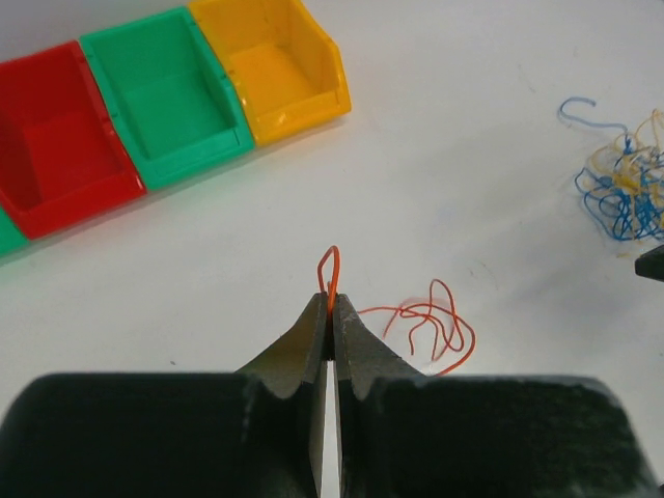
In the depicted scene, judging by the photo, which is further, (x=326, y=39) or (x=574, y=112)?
(x=574, y=112)

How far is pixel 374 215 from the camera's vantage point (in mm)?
439

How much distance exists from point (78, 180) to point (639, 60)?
727mm

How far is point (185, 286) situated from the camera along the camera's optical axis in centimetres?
40.2

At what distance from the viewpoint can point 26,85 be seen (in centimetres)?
43.4

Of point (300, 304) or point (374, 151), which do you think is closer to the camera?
point (300, 304)

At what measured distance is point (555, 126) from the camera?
496 millimetres

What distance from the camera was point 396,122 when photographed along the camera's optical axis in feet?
1.62

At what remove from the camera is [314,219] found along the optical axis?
1.428 feet

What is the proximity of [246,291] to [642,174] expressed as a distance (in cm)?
46.6

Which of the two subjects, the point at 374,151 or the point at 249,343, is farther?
the point at 374,151

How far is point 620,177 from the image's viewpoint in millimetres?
464

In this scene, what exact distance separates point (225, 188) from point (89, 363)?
0.714 ft

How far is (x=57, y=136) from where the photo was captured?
1.528 feet

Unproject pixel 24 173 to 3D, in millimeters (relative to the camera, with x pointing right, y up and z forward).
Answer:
(-325, 86, 422)

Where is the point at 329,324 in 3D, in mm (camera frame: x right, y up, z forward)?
(-1, -19, 115)

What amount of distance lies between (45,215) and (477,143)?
18.36 inches

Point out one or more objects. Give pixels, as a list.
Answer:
- orange cable [437, 324]
